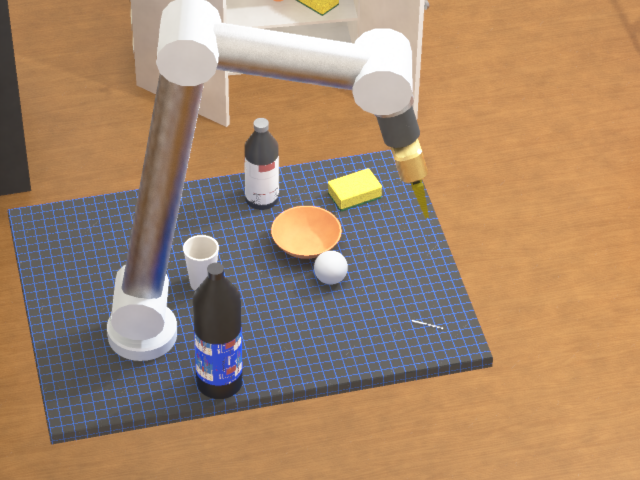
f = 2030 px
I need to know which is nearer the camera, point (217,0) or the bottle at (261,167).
the bottle at (261,167)
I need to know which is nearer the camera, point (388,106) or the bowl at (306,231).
point (388,106)
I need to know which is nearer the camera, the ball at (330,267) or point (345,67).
point (345,67)
